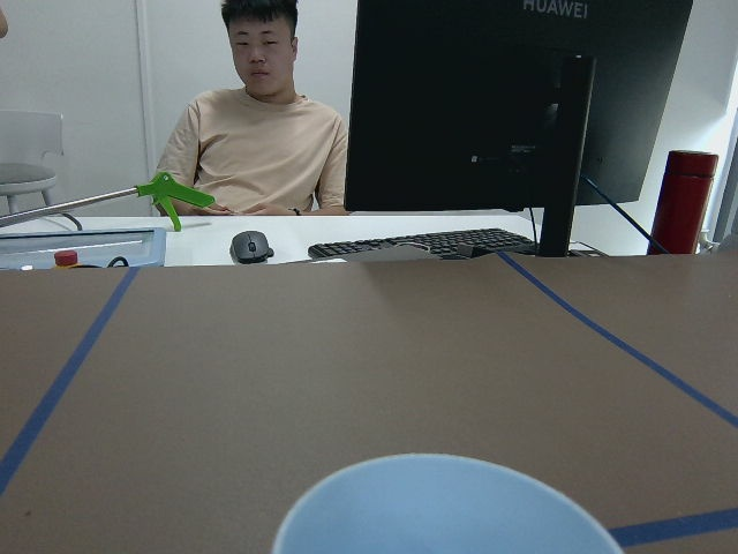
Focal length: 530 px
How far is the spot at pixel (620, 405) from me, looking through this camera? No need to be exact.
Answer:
34 cm
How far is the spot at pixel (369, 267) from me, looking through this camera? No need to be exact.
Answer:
58 cm
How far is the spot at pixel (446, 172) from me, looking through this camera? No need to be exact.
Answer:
71 cm
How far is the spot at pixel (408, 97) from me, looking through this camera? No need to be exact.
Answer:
66 cm
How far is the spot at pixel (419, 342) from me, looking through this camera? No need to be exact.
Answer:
41 cm
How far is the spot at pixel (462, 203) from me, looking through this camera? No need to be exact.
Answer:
74 cm
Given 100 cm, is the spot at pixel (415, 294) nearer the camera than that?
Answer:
Yes
